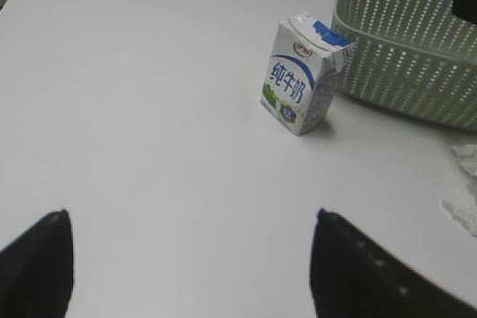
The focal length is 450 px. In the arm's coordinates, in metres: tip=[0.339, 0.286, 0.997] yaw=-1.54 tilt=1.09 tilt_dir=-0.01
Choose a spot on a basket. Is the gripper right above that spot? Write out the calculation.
Basket: at (412, 62)
Spot straight below the gripper: below the image
Error right in the image ≈ 0.232 m
Error up in the image ≈ 0.290 m
Image right, in the arm's axes = (cos(yaw), sin(yaw)) = (cos(-1.54), sin(-1.54)) = (0.031, -1.000)
Image up, in the arm's axes = (-sin(yaw), cos(yaw)) = (1.000, 0.031)
Move = error right * image right + error up * image up = 0.232 * (0.031, -1.000) + 0.290 * (1.000, 0.031) = (0.297, -0.223) m
New position = tip + move = (0.339, 0.286) + (0.297, -0.223) = (0.636, 0.063) m
Distance to move = sqrt(0.297^2 + (-0.223)^2) = 0.371 m
Lined up (within 0.02 m)? 0.371 >= 0.02, so no
